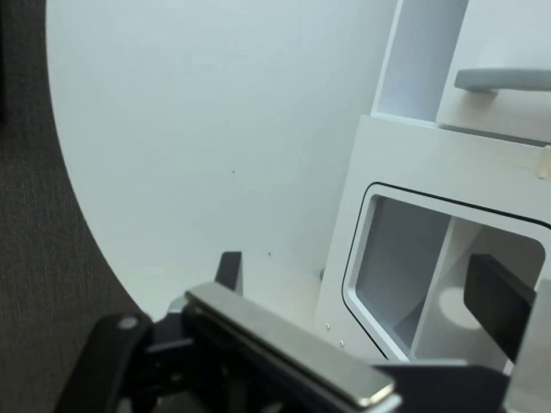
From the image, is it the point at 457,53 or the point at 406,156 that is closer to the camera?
the point at 457,53

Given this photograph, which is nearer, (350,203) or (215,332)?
(215,332)

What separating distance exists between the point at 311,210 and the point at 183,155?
171 mm

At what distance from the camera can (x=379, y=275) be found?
0.44 meters

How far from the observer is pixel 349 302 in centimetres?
43.1

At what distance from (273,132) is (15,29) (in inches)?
33.40

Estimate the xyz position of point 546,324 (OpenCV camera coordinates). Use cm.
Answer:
(6.5, 2.8, 10.0)

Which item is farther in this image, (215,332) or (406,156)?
(406,156)

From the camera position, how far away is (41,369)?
129.9 centimetres

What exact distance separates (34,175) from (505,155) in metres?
1.14

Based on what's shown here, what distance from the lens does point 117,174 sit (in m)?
0.44

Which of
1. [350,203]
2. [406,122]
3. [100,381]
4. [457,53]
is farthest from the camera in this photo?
[350,203]

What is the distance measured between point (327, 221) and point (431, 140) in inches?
8.61

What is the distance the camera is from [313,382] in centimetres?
7.6

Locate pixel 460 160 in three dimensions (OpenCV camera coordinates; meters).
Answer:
(0.136, -0.034, 0.309)

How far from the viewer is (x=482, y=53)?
29.7cm

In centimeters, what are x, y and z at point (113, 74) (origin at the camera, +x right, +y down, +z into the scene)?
(-15.7, -12.8, 40.9)

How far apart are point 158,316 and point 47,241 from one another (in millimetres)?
828

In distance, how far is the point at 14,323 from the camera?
1.23 meters

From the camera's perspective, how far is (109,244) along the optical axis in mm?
464

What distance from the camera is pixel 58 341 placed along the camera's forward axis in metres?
1.29

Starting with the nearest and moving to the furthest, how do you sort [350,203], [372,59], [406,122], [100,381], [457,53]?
[100,381] < [457,53] < [406,122] < [350,203] < [372,59]

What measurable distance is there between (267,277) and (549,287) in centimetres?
42.9
